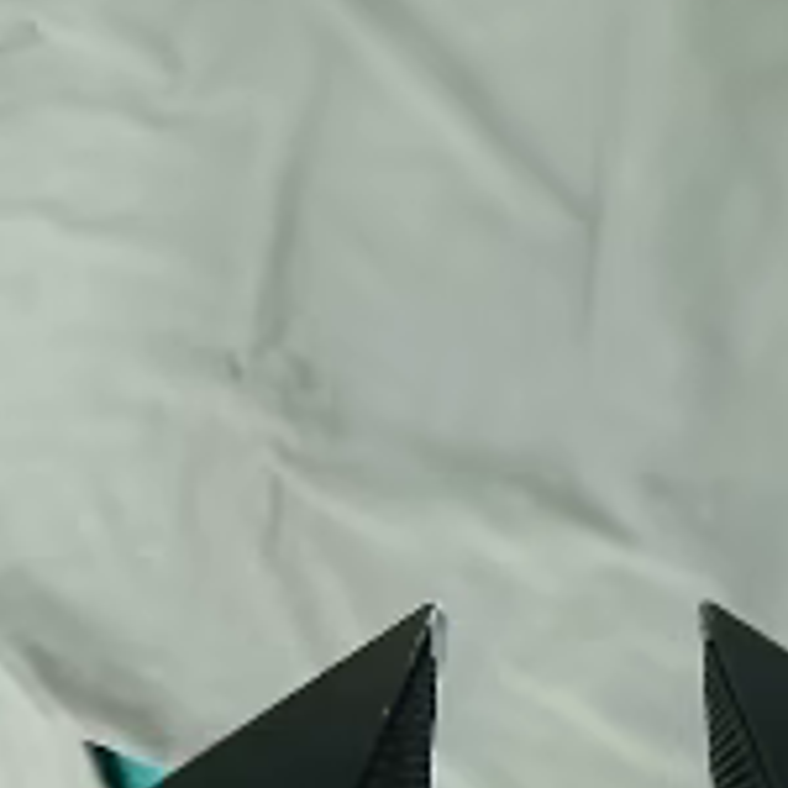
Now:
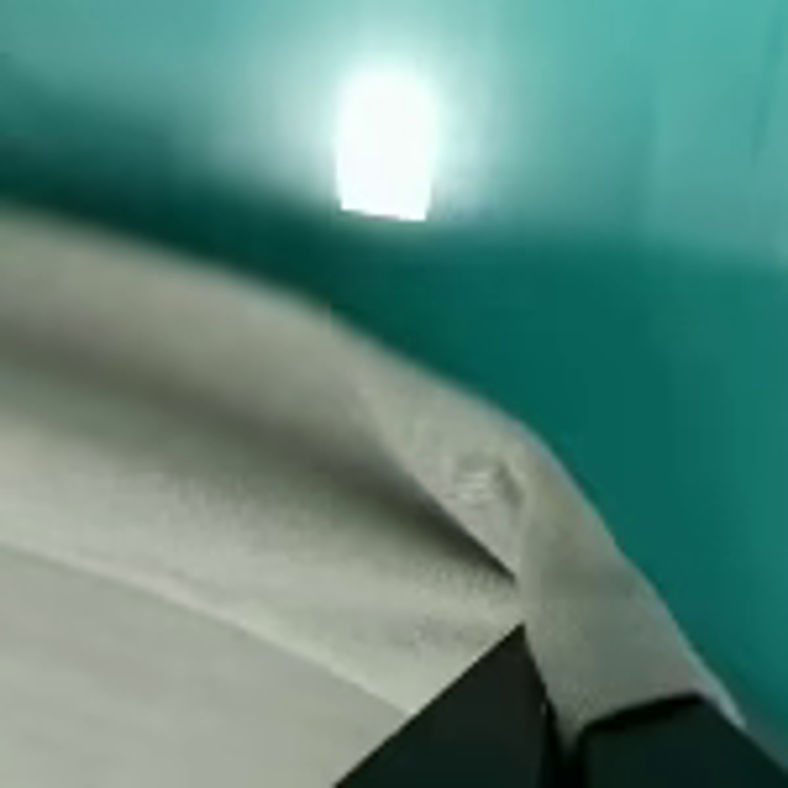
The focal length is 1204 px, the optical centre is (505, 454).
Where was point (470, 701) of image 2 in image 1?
on the gripper
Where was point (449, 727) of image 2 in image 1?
on the gripper
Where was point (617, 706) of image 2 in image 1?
on the gripper
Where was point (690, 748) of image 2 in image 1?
on the gripper
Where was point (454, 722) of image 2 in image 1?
on the gripper
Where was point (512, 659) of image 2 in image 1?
on the gripper
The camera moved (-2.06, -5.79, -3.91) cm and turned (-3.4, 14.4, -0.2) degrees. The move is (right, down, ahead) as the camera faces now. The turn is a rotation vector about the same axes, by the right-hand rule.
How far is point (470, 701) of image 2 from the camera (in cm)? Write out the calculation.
Match in image 1: it moves with the camera, so can't triangulate
Depth ≈ 13.3 cm
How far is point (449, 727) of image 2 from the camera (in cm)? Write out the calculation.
Match in image 1: it moves with the camera, so can't triangulate
Depth ≈ 12.5 cm
